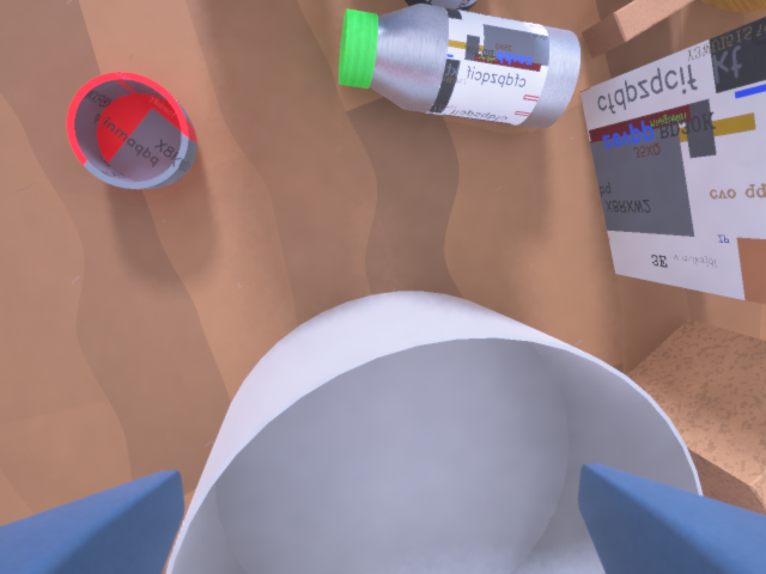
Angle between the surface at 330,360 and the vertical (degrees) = 1
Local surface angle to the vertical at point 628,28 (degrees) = 88
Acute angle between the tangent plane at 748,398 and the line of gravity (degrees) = 0
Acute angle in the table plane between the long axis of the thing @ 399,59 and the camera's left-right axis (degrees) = 5
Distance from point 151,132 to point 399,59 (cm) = 12
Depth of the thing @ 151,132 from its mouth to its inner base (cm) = 2
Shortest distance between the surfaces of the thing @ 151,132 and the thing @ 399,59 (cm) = 7
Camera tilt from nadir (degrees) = 14
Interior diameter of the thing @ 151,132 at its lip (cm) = 4
